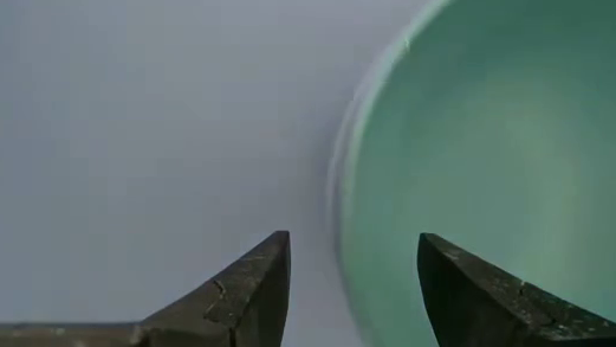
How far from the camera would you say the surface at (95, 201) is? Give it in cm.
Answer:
17.9 cm
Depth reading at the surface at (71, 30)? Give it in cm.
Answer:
18.1 cm
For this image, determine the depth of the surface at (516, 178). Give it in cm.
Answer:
16.6 cm
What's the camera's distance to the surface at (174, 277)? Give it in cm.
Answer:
18.1 cm
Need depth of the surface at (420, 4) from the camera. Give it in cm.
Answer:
19.4 cm
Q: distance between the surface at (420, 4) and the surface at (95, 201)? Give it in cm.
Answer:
18.6 cm
